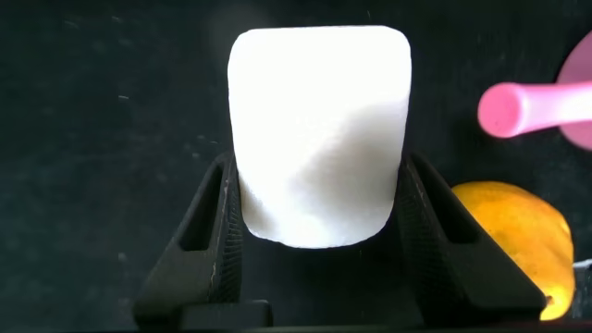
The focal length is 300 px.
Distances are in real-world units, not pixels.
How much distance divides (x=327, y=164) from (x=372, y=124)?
0.058ft

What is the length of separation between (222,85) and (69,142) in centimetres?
9.8

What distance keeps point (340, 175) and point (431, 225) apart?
0.029 meters

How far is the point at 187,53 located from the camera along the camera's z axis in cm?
16.6

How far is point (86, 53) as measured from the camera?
163mm

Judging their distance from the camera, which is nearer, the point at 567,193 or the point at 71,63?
the point at 71,63

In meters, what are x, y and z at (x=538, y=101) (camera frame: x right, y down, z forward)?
(0.100, -0.026, 0.119)

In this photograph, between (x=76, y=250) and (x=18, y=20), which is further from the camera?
(x=76, y=250)

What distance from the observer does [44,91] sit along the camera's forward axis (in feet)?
0.548

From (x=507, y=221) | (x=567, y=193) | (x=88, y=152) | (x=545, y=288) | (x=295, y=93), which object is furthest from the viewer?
(x=567, y=193)

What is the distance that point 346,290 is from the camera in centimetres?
21.6

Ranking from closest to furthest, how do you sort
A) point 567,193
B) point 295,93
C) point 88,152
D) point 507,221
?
point 295,93 < point 507,221 < point 88,152 < point 567,193

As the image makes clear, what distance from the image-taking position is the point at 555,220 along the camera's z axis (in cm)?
15.7

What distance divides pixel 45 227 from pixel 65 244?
0.053ft

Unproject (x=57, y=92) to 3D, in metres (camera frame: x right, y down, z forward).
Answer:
(-0.132, -0.041, 0.168)

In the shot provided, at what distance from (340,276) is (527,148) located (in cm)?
15.0

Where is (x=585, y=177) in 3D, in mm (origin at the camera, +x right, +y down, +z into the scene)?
(200, 8, 200)

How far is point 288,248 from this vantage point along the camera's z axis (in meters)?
0.204

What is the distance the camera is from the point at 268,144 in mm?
90

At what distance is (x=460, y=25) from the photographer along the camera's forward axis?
168 mm

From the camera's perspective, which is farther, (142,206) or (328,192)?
(142,206)

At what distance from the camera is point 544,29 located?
17.1 centimetres

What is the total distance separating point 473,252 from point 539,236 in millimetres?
112
